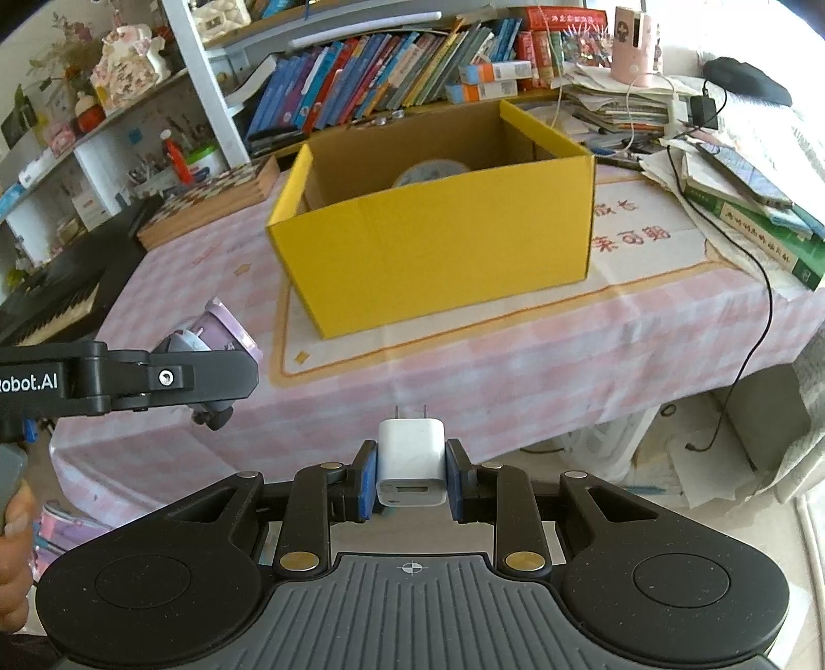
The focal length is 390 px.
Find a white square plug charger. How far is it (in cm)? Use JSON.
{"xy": [410, 467], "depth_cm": 11.2}
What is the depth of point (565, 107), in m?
0.61
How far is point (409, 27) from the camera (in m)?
0.56
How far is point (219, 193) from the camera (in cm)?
55.8
